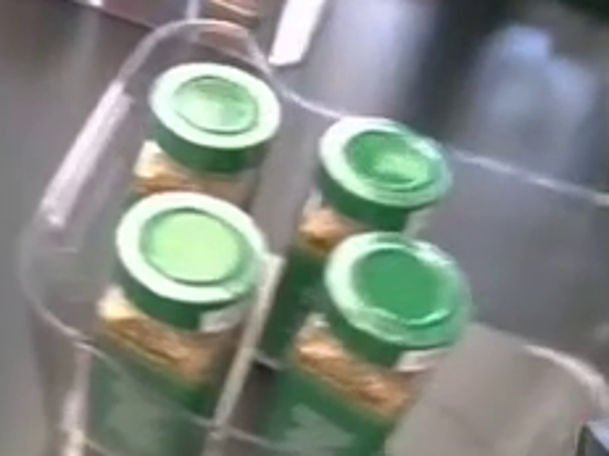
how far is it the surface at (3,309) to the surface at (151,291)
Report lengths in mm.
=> 144 millimeters
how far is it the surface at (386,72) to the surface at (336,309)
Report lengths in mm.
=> 324 millimeters
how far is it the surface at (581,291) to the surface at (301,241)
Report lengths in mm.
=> 150 millimeters
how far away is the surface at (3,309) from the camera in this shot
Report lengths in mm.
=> 352 millimeters
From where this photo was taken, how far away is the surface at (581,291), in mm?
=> 396 millimeters
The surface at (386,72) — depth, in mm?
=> 553 millimeters
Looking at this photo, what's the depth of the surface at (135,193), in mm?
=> 309 millimeters
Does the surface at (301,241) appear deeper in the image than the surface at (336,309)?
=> Yes
